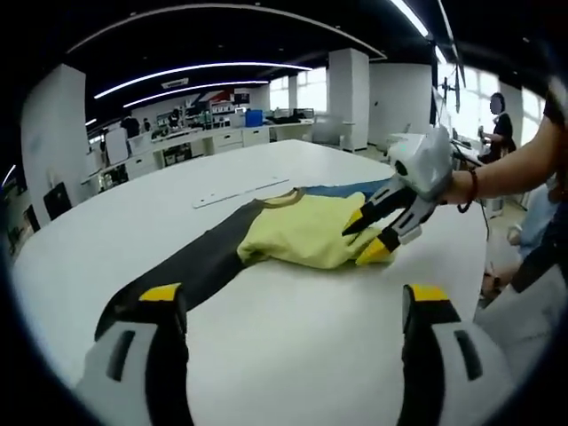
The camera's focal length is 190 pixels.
<question>the pillar at (348, 98) further than 82 inches from cam
Write 1 for yes and 0 for no.</question>
<answer>1</answer>
<question>How far is the thin pale strip at (241, 191) from where the picture was taken?</question>
<answer>Its depth is about 20.2 inches.</answer>
<question>Estimate the distance from the camera to the blue sleeve at (348, 189).</question>
<answer>That's 19.7 inches.</answer>
<question>Estimate how far the white table at (293, 355) lies from the thin pale strip at (241, 191) in the physical scene.</question>
<answer>It's about 17.2 inches.</answer>
<question>From the camera's point of view, which is nearer: the dark sleeve at (200, 264) or the white table at (293, 355)?</question>
<answer>It looks like the white table is nearer.</answer>
<question>From where the camera stands, is the spot at pixel (226, 270) or the spot at pixel (243, 315) closer?</question>
<answer>That would be the spot at pixel (243, 315).</answer>
<question>Along the viewing direction, how far away is the spot at pixel (188, 259)?</question>
<answer>11.0 inches, roughly.</answer>
<question>What's the depth of the spot at pixel (275, 198) in this frame?</question>
<answer>It's 18.0 inches away.</answer>
